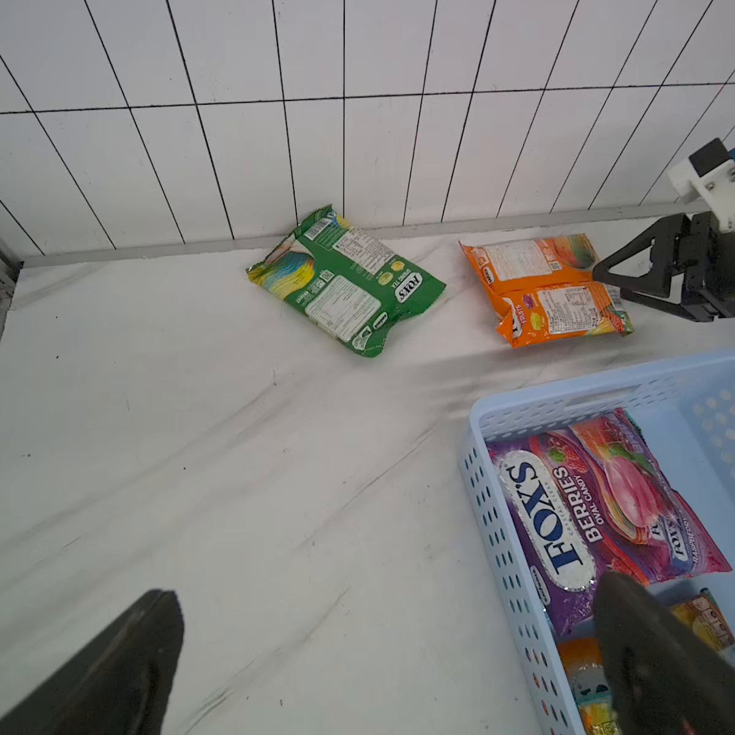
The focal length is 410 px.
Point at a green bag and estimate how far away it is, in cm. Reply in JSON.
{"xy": [332, 271], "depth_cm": 44.1}
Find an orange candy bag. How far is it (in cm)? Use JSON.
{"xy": [549, 299], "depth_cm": 42.9}
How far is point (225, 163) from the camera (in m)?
0.419
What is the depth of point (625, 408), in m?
0.387
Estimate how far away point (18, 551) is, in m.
0.317
